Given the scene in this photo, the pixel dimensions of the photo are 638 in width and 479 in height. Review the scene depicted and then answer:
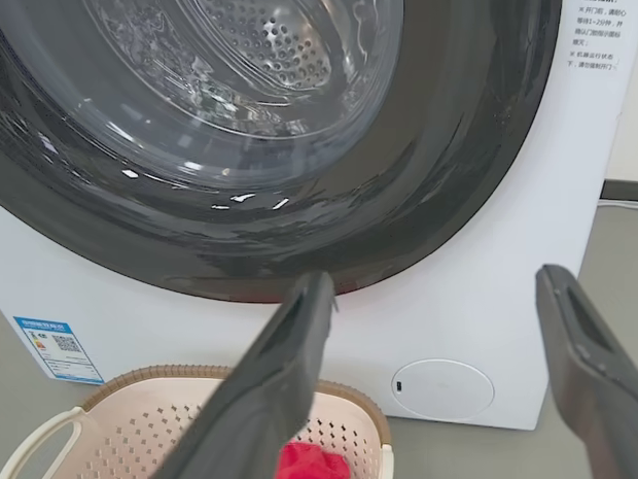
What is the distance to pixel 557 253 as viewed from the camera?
37.6 cm

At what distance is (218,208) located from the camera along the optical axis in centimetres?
44.0

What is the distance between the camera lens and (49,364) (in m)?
0.724

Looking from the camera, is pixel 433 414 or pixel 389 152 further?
pixel 433 414

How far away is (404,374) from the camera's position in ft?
1.756

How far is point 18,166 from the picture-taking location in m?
0.464

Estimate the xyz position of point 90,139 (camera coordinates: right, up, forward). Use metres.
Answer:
(-0.183, 0.082, 0.448)

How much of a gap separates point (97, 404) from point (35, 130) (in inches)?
9.87

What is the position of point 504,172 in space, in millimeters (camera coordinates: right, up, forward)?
(125, 45, 328)

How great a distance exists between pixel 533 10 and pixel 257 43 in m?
0.207

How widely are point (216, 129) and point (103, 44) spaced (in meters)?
0.103

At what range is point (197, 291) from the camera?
0.488 meters

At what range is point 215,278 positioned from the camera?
0.471m

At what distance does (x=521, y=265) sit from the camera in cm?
39.4

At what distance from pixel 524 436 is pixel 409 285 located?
246 millimetres

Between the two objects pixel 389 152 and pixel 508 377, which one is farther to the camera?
pixel 508 377

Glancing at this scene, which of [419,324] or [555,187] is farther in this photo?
[419,324]

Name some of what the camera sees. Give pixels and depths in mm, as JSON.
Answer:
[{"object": "basket", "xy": [117, 453], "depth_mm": 546}]
